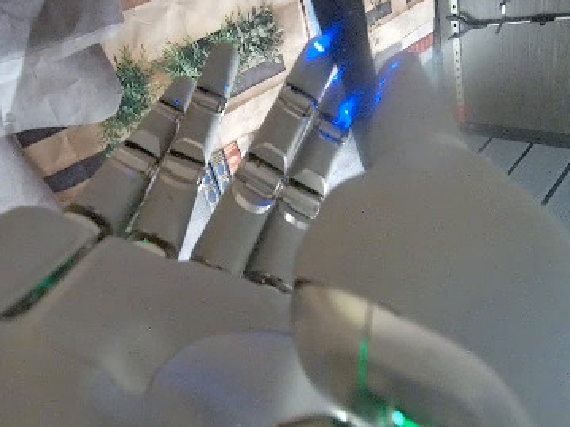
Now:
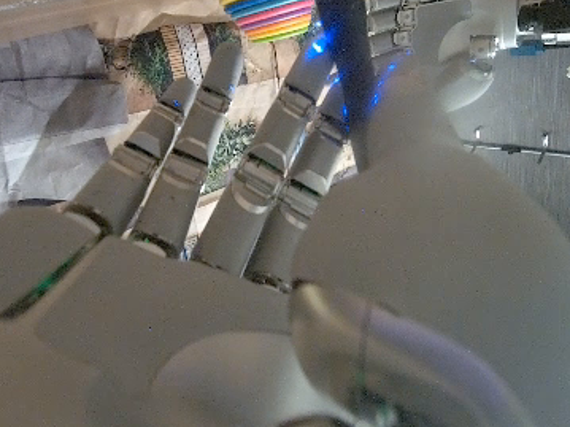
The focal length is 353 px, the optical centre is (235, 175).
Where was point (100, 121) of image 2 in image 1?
[92, 23]
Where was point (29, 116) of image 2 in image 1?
[6, 28]
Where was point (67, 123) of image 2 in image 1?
[53, 31]
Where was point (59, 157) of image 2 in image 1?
[52, 75]
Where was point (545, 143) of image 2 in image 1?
out of view
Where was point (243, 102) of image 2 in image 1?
out of view
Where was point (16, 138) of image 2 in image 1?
out of view
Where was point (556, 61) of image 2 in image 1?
out of view
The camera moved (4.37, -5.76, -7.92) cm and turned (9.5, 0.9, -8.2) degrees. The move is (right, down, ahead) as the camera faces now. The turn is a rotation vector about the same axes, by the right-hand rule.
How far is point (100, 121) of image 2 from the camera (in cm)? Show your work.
In image 1: (92, 23)
Lens distortion: small, but non-square pixels can throw off triangulation
Depth ≈ 61.3 cm
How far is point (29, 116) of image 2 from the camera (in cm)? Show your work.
In image 1: (6, 28)
Lens distortion: small, but non-square pixels can throw off triangulation
Depth ≈ 58.3 cm
